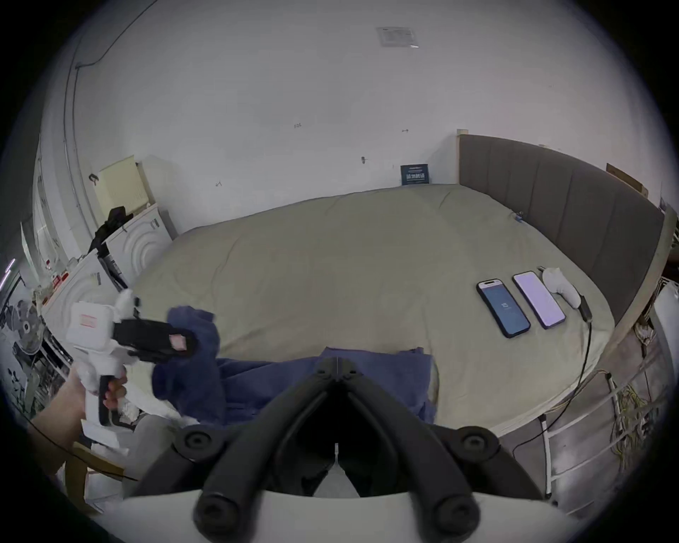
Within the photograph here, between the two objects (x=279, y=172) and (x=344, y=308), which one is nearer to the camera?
(x=344, y=308)

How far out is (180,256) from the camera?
2.817ft

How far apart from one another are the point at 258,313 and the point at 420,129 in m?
1.235

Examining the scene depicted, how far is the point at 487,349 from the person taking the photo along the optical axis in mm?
275

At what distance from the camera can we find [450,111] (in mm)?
818

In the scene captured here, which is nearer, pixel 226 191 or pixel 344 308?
pixel 344 308

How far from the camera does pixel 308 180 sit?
114.0cm

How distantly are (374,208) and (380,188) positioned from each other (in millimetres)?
415

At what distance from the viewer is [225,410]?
0.227m

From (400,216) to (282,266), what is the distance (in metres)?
0.464

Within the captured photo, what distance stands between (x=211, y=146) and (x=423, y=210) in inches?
52.43

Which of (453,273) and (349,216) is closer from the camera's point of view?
(453,273)

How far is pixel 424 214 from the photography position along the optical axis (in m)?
0.701

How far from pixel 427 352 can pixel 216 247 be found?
93.4cm

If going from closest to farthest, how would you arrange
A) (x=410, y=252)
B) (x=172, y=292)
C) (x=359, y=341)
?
(x=359, y=341)
(x=410, y=252)
(x=172, y=292)

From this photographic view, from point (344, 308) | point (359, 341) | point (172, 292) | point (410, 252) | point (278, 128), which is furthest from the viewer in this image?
point (278, 128)

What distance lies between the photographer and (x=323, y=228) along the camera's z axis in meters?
0.758

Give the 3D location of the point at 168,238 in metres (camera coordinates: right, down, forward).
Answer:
(-1.382, -0.271, 1.221)

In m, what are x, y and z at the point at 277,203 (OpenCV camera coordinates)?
(-0.403, -0.450, 1.224)

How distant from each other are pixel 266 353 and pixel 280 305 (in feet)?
0.417

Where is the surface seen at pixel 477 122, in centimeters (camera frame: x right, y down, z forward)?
(85.7, -93.4, 82.2)

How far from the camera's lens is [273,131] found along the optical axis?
0.957 m

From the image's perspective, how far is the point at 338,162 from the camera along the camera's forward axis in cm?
107.4
